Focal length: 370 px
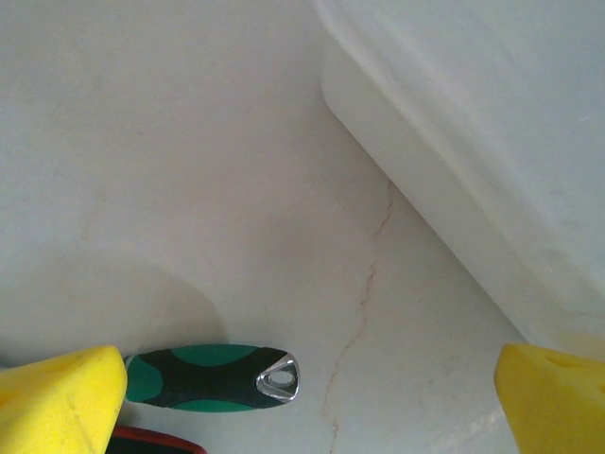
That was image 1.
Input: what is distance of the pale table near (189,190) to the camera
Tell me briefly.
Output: Maybe 14.9 centimeters.
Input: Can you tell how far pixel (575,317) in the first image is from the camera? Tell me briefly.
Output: 15.7 centimeters, roughly.
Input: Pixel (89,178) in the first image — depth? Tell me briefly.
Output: Somewhere near 14.6 centimeters.
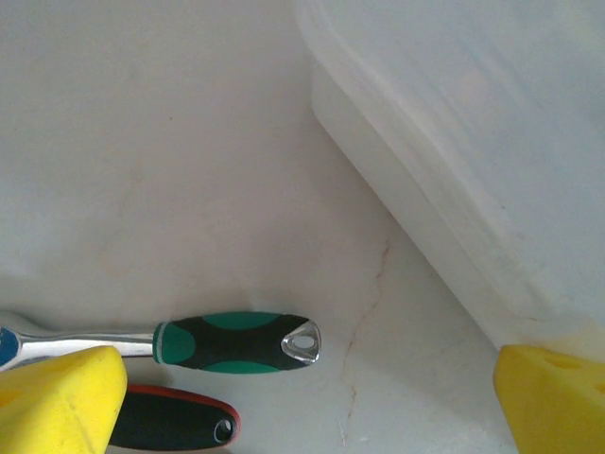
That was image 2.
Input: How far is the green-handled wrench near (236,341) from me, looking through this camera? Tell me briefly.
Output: Around 14.3 centimeters.
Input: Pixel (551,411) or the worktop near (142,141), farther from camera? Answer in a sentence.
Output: The worktop near (142,141) is more distant.
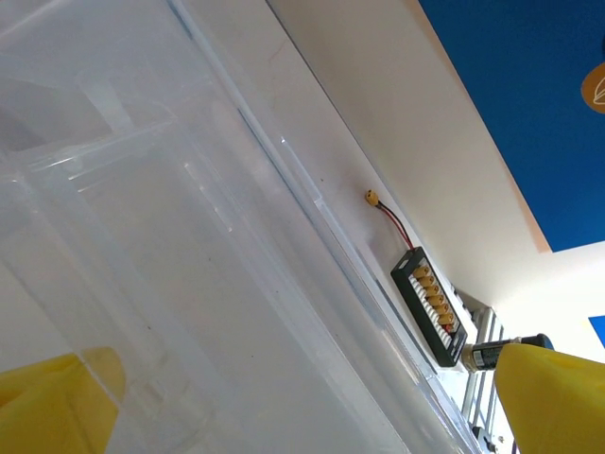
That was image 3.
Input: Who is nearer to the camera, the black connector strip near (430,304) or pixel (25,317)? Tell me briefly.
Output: Pixel (25,317).
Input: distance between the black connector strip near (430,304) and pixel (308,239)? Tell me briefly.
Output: Straight line: 20.1 centimeters.
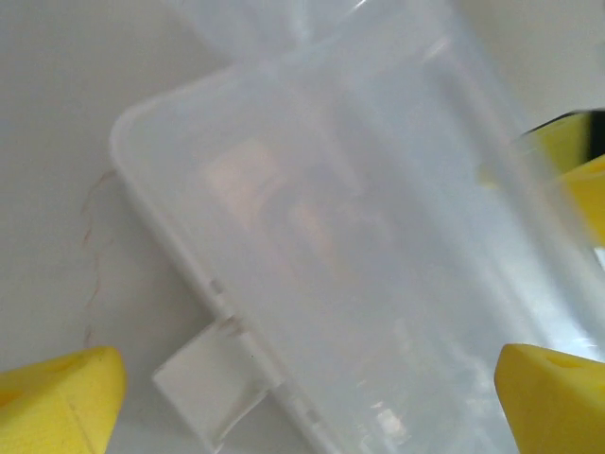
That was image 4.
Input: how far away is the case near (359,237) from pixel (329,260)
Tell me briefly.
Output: approx 3.6 centimeters
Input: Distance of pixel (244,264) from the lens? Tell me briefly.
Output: 25.3 centimeters or so.
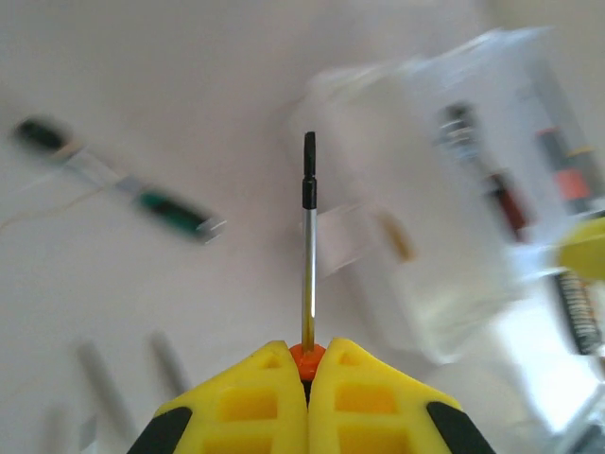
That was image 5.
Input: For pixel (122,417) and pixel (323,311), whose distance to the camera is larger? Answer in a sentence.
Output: Pixel (323,311) sits farther back.
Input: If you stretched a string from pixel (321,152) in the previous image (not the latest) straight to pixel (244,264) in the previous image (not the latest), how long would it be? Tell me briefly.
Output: About 11.6 centimeters, straight-line.
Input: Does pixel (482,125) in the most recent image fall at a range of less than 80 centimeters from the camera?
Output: yes
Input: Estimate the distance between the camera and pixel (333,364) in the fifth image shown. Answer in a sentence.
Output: It's 7.9 centimeters away.
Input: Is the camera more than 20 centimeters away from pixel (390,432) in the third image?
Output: yes
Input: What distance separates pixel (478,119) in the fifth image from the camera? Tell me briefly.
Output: About 37.3 centimeters from the camera.
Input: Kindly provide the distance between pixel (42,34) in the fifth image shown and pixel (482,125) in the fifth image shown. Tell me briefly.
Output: About 39.2 centimeters apart.
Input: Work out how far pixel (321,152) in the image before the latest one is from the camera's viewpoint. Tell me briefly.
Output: Estimated at 30.6 centimeters.
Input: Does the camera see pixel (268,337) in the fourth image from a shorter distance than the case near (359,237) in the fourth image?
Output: yes
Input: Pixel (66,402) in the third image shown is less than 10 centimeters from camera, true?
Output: yes
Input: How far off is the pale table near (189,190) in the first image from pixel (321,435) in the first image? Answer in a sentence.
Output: They're about 11.2 centimeters apart.
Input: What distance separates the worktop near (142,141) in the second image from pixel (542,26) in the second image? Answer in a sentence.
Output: They're about 18.8 centimeters apart.
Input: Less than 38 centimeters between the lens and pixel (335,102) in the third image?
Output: no
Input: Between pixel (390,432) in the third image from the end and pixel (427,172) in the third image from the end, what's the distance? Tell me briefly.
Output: 36.1 centimeters or so.
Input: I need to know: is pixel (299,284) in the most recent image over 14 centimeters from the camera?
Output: yes
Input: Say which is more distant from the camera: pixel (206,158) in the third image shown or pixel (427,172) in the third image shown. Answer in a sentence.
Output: Pixel (427,172) in the third image shown sits farther back.
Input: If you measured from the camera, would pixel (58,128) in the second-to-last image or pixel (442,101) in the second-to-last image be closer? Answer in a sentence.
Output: Pixel (58,128) in the second-to-last image is the nearer one.
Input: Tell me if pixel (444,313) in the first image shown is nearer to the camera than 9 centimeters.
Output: no
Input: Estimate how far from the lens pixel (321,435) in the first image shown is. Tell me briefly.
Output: About 14.8 centimeters from the camera.
